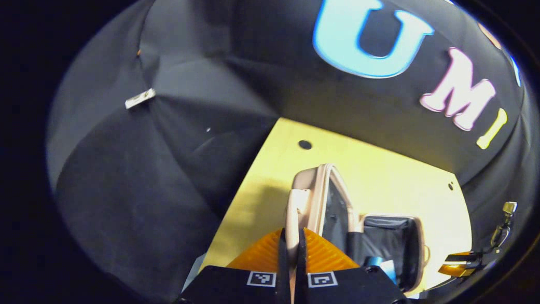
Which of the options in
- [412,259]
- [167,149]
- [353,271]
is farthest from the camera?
[167,149]

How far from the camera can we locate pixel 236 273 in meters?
0.063

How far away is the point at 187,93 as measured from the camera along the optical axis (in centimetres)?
48.4

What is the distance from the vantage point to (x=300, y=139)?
2.153 feet

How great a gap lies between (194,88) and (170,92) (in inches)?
3.45

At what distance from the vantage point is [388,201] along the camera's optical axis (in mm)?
456

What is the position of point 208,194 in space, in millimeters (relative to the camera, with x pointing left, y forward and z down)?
(273, 668, 204)

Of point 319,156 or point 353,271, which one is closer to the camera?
point 353,271

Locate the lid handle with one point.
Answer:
(292, 213)

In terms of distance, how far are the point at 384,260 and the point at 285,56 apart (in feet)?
2.485

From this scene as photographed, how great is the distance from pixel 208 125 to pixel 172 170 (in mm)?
231

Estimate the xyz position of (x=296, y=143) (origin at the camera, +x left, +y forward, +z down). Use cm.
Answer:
(-10.3, 63.3, -3.5)

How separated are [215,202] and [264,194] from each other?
36.9 cm

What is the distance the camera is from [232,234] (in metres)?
0.353

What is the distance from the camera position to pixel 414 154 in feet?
1.875

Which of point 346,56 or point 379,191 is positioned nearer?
point 346,56

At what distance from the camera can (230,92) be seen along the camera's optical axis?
22.83 inches

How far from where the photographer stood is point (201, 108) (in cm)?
54.4
